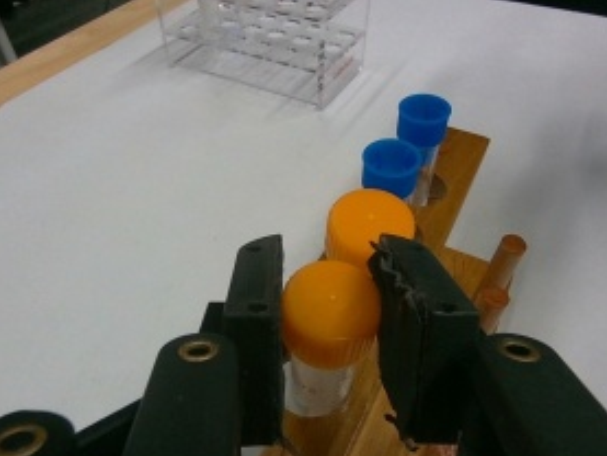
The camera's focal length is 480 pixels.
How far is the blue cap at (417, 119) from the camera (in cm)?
14.6
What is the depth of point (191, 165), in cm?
33.1
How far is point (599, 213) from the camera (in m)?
0.291
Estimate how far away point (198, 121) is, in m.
0.366
